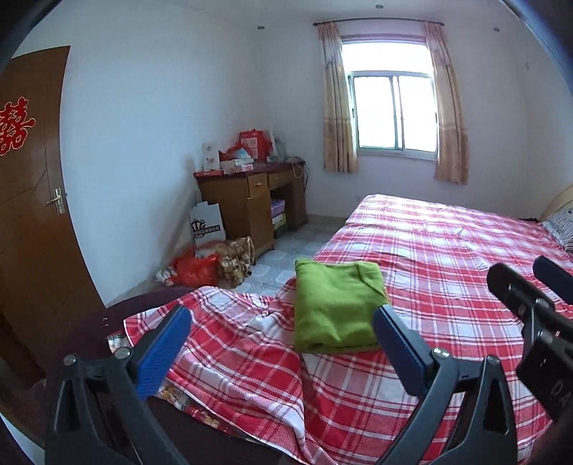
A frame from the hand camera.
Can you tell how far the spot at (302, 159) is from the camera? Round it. roughly 245 cm
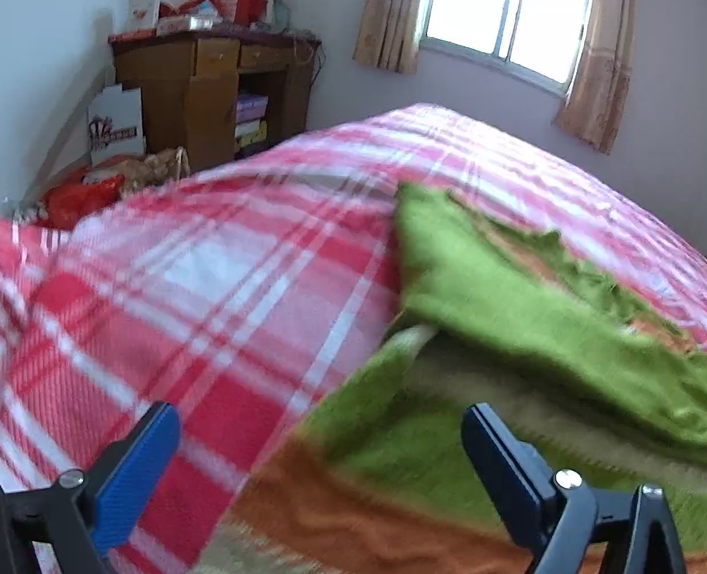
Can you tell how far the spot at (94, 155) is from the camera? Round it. roughly 123 cm
